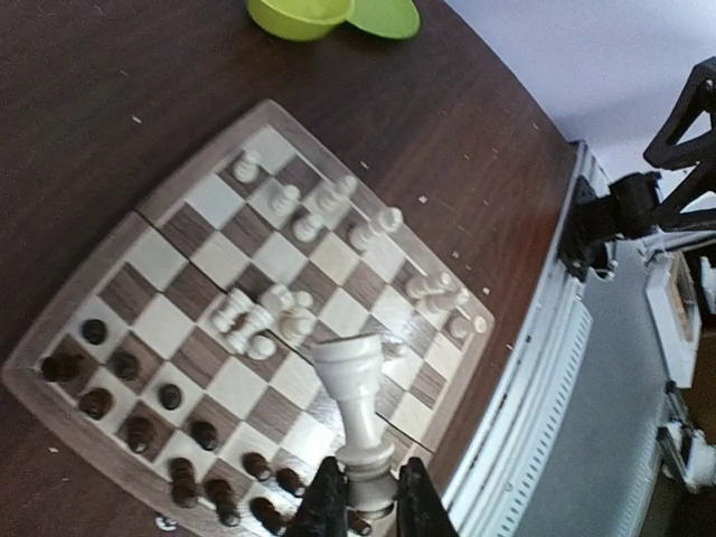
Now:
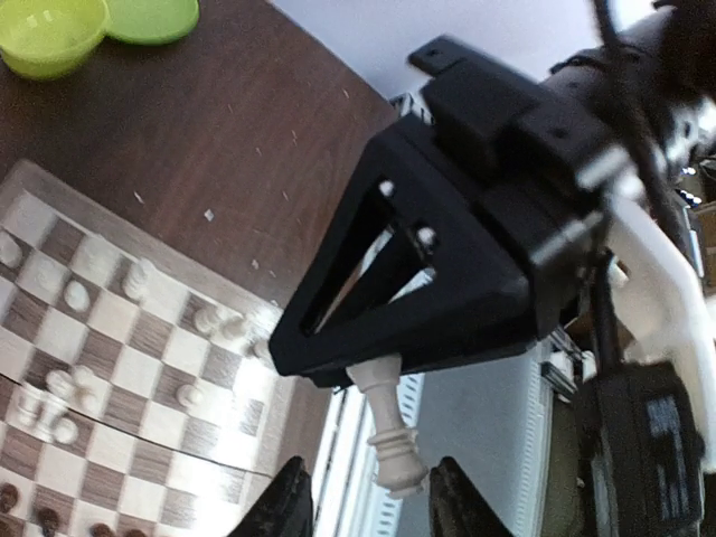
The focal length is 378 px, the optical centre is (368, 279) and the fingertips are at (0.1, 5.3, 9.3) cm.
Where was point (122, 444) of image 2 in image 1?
[309, 380]
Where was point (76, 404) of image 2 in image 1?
[277, 327]
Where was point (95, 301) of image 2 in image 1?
[321, 239]
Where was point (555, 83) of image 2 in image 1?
out of view
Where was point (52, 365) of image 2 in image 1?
[263, 283]
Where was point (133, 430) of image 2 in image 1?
[324, 369]
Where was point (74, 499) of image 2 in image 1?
[240, 420]
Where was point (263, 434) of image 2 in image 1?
[438, 409]
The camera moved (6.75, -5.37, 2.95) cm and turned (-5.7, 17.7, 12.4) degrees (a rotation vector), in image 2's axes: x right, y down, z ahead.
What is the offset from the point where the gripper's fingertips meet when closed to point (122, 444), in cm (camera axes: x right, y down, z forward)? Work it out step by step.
In image 1: (309, 380)
Lens distortion: too large to triangulate
Depth by eye ≈ 20.4 cm
Right of the camera ≈ -16.9 cm
Down from the camera ≈ 11.3 cm
Offset = (right, down, depth) − fingertips = (-16.9, 11.3, 20.4) − (0.1, 5.3, 9.3) = (-17.0, 6.0, 11.1) cm
Is that point where the fingertips would close? no
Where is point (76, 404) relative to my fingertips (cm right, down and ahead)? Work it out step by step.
In image 1: (277, 327)
Lens distortion: too large to triangulate
Depth by eye ≈ 19.0 cm
Right of the camera ≈ -19.5 cm
Down from the camera ≈ 8.3 cm
Offset = (right, down, depth) − fingertips = (-19.5, 8.3, 19.0) − (0.1, 5.3, 9.3) = (-19.6, 3.0, 9.7) cm
Is that point where the fingertips would close? no
